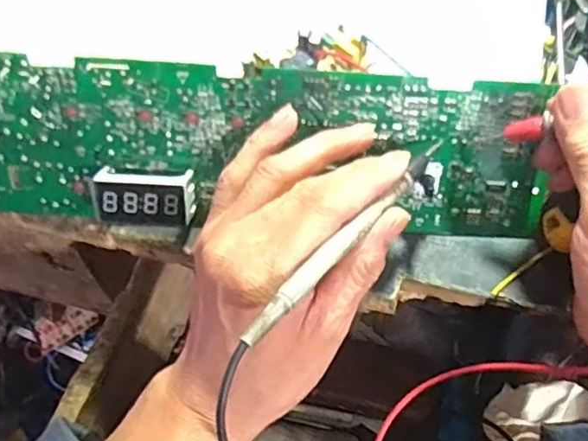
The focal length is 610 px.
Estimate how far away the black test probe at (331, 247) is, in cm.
27.0
